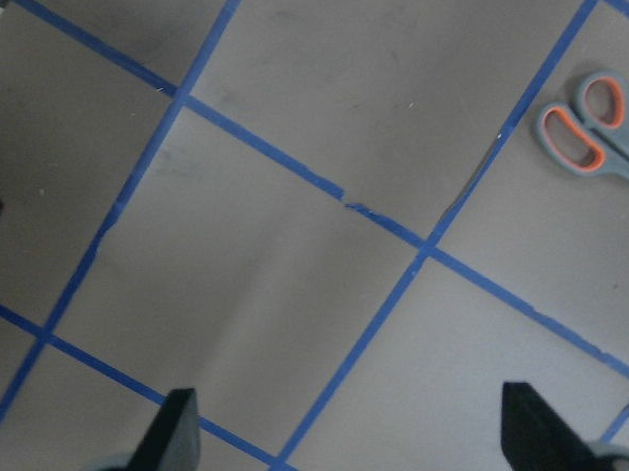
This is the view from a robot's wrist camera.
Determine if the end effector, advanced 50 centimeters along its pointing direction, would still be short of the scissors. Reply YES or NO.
NO

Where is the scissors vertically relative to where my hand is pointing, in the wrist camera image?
The gripper's vertical error to the scissors, expressed in its own frame, is 9.8 centimeters up.

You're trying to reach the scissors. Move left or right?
Aligning the TCP with the scissors requires a shift to the right.

